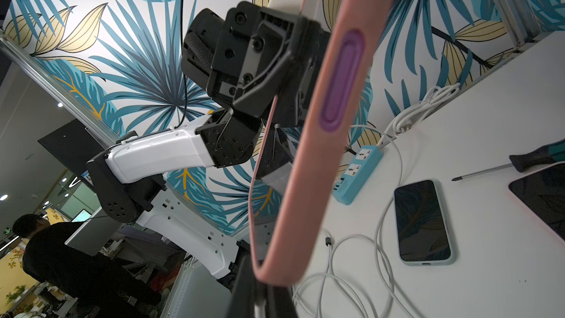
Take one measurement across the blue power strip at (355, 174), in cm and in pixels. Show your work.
Physical size ≈ 16.4 cm
Edge pixels: (338, 200), (375, 145)
Apparent size = √((375 − 338)² + (200 − 145)²) = 66 px
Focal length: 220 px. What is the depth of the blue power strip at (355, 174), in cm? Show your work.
Depth = focal length × physical size / apparent size = 220 × 16.4 / 66 = 54.7 cm
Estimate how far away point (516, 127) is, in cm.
37.6
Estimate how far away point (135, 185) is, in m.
0.370
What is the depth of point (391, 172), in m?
0.504
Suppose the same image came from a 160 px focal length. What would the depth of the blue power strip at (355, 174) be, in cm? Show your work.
Depth = focal length × physical size / apparent size = 160 × 16.4 / 66 = 39.8 cm
